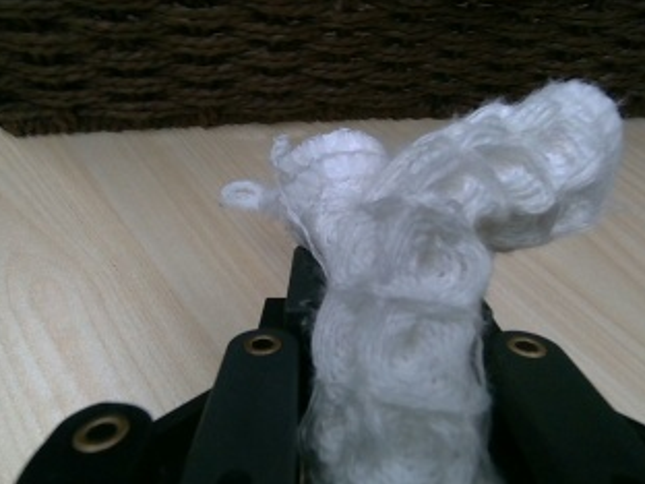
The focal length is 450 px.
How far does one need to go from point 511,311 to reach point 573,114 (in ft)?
0.35

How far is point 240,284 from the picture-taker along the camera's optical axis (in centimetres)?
16.0

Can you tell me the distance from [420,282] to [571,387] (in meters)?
0.03

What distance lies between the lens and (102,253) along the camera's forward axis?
6.33 inches

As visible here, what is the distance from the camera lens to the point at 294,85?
0.18 metres

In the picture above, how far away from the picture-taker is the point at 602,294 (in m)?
0.17

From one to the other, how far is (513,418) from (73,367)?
132 millimetres

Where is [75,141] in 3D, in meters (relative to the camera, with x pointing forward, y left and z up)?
(0.185, 0.102, 0.041)

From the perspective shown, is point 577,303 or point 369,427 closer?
point 369,427

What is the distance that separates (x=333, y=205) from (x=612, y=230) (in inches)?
6.36

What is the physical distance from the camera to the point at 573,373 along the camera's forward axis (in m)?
0.07

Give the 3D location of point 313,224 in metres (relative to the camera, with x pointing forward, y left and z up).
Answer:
(0.084, 0.002, 0.003)

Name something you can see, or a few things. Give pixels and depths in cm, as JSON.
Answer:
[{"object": "cloth", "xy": [424, 230], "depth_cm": 7.0}]

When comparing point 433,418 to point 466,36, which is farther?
point 466,36

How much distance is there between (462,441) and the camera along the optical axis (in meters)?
0.06

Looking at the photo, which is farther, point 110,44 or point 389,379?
point 110,44

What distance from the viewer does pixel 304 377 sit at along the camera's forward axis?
7.4 centimetres

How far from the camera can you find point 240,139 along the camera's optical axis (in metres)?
0.19
